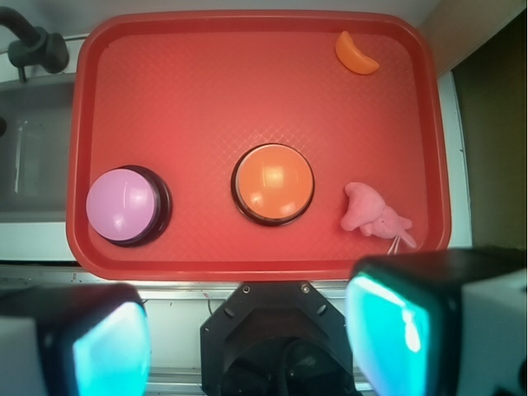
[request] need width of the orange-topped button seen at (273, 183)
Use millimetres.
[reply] 77 mm
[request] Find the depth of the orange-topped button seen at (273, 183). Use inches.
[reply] 10.3 in
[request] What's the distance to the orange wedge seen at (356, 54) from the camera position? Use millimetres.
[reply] 303 mm
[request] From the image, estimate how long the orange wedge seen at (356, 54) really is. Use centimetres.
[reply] 5.5 cm
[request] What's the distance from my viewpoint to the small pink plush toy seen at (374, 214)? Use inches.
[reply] 11.1 in
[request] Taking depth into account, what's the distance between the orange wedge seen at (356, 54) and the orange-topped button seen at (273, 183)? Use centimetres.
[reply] 18.7 cm
